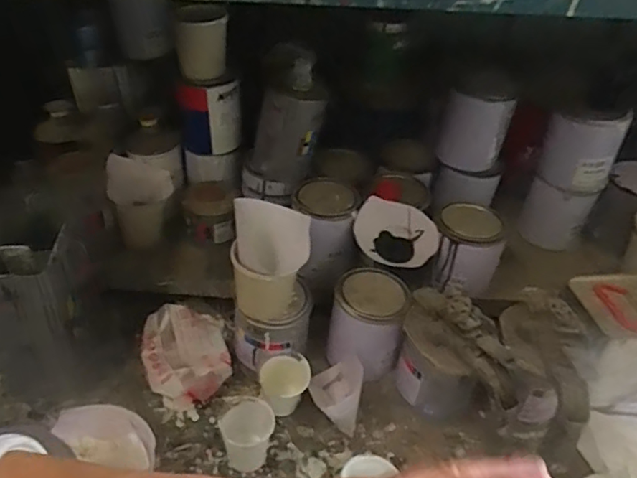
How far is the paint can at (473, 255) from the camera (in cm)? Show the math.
Edges: (471, 203), (471, 298)
Real size ~ 14.4 cm
Size in the image = 298 - 203 = 95 px
Focal length ~ 560 px
Depth = focal length * real size / size in the image = 560 * 14.4 / 95 = 84.9 cm
